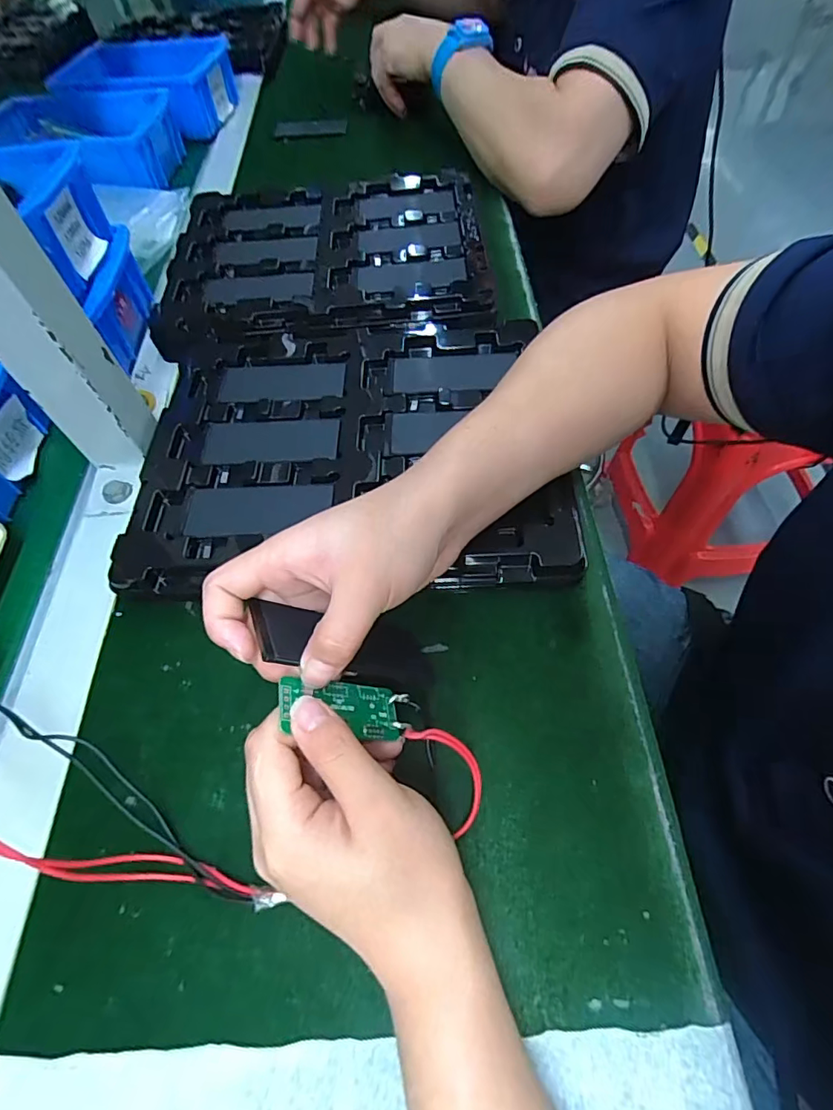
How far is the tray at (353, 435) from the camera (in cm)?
34.8
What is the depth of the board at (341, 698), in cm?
21.8
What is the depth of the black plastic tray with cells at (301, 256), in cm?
45.0
